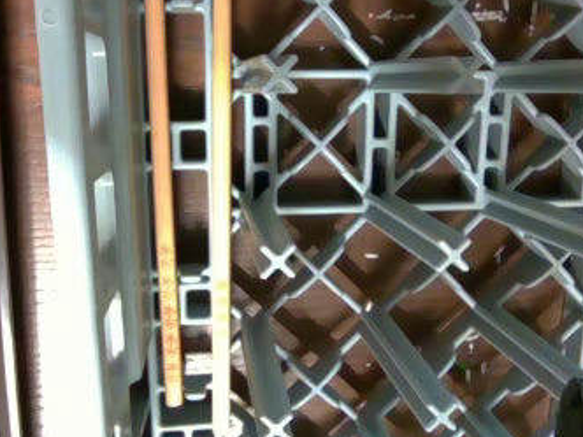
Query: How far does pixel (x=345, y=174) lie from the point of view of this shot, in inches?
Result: 9.4 in
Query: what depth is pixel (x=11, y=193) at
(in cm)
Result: 23.2 cm
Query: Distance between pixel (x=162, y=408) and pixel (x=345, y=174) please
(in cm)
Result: 13.1 cm
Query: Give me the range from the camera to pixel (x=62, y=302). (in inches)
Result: 5.8 in
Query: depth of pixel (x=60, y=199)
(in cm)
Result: 14.2 cm
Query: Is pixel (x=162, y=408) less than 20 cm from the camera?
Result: no
